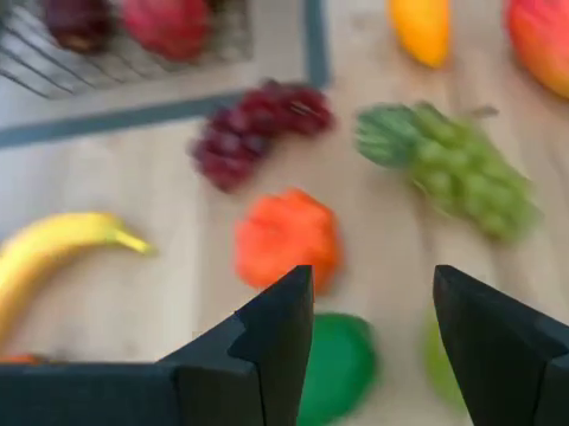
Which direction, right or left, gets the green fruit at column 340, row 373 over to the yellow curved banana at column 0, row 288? left
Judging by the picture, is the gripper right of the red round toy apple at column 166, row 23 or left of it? right
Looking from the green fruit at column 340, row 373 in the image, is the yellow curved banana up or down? up
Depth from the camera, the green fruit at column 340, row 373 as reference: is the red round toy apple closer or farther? farther
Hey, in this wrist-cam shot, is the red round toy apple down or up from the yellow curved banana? up
